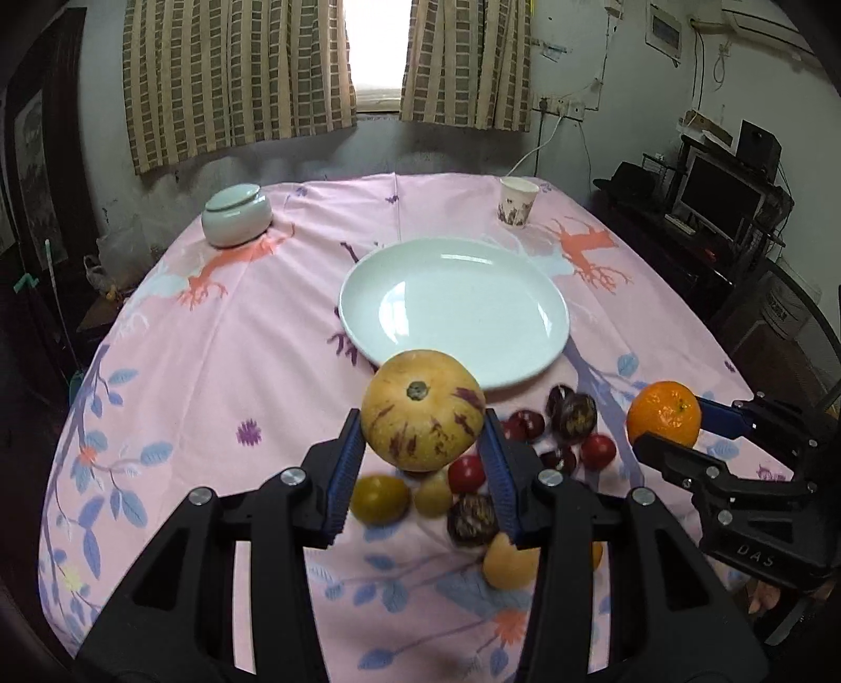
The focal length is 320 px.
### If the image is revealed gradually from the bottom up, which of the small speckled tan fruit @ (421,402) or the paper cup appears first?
the small speckled tan fruit

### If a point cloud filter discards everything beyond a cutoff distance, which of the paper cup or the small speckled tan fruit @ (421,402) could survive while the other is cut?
the small speckled tan fruit

